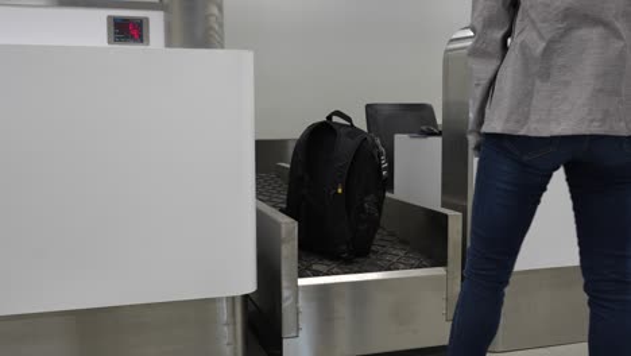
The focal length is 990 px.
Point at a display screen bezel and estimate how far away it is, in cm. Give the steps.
Pixel: (128, 43)
Edges: (108, 30), (148, 33)
Size in the image = sqrt((148 - 108)**2 + (33 - 30)**2) = 40 px
Physical size ~ 11.8 cm
Distance from the camera = focal length * physical size / size in the image = 990 * 11.8 / 40 = 292.1 cm
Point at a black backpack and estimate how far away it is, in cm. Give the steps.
Pixel: (337, 188)
Edges: (336, 256), (337, 111)
Size in the image = sqrt((337 - 336)**2 + (256 - 111)**2) = 145 px
Physical size ~ 46.8 cm
Distance from the camera = focal length * physical size / size in the image = 990 * 46.8 / 145 = 319.5 cm
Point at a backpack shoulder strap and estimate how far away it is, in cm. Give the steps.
Pixel: (298, 174)
Edges: (290, 216), (309, 126)
Size in the image = sqrt((309 - 290)**2 + (216 - 126)**2) = 92 px
Physical size ~ 30.7 cm
Distance from the camera = focal length * physical size / size in the image = 990 * 30.7 / 92 = 330.4 cm
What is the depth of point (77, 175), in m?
2.60
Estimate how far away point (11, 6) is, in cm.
291.5
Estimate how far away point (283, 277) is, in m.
2.91
